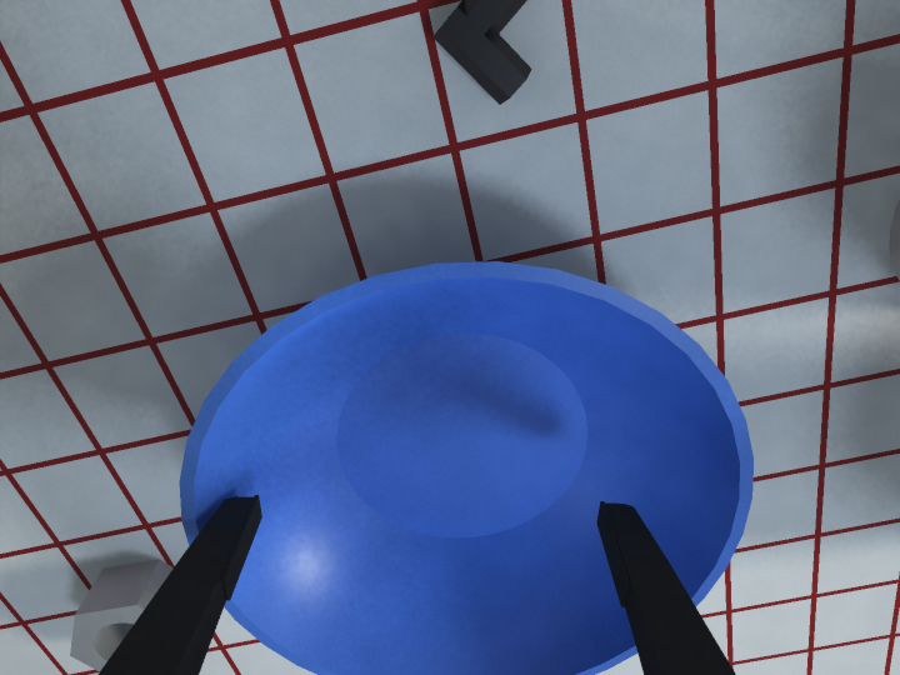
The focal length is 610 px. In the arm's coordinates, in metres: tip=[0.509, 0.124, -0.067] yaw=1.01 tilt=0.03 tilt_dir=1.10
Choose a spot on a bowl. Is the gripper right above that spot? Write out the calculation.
Bowl: at (465, 470)
Spot straight below the gripper: (429, 445)
Error right in the picture ~ 0.010 m
Error up in the picture ~ -0.008 m
Picture right, in the arm's axes = (cos(yaw), sin(yaw)) = (cos(1.01), sin(1.01)) = (0.532, 0.847)
Picture up, in the arm's axes = (-sin(yaw), cos(yaw)) = (-0.847, 0.532)
Move = error right * picture right + error up * picture up = 0.010 * (0.532, 0.847) + (-0.008) * (-0.847, 0.532) = (0.012, 0.004) m
New position = tip + move = (0.509, 0.124) + (0.012, 0.004) = (0.521, 0.128) m
Distance to move = sqrt(0.012**2 + 0.004**2) = 0.013 m
Lined up (within 0.02 m)? 0.013 < 0.02, so yes
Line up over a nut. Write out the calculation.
Nut: at (114, 605)
Spot straight below the gripper: (429, 445)
Error right in the picture ~ -0.090 m
Error up in the picture ~ -0.047 m
Picture right, in the arm's axes = (cos(yaw), sin(yaw)) = (cos(1.01), sin(1.01)) = (0.532, 0.847)
Picture up, in the arm's axes = (-sin(yaw), cos(yaw)) = (-0.847, 0.532)
Move = error right * picture right + error up * picture up = -0.090 * (0.532, 0.847) + (-0.047) * (-0.847, 0.532) = (-0.008, -0.101) m
New position = tip + move = (0.509, 0.124) + (-0.008, -0.101) = (0.501, 0.023) m
Distance to move = sqrt((-0.008)**2 + (-0.101)**2) = 0.101 m
Lined up before the move (within 0.02 m)? 0.101 >= 0.02, so no
